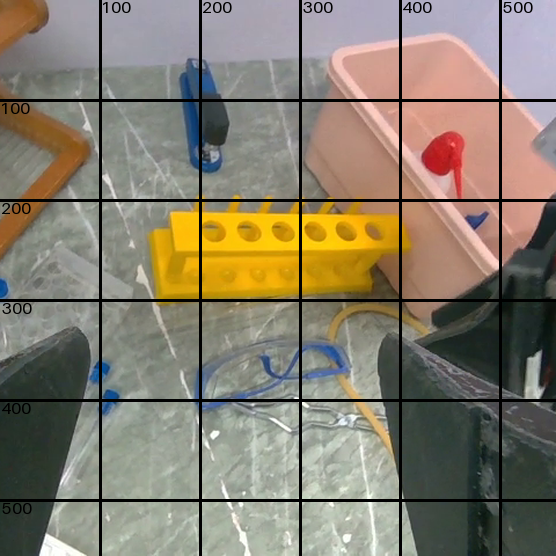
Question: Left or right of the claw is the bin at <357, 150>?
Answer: right

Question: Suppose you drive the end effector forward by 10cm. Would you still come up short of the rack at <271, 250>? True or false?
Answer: true

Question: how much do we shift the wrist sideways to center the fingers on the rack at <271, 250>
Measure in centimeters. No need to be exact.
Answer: 2 right

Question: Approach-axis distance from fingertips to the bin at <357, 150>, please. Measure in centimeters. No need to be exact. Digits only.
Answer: 35

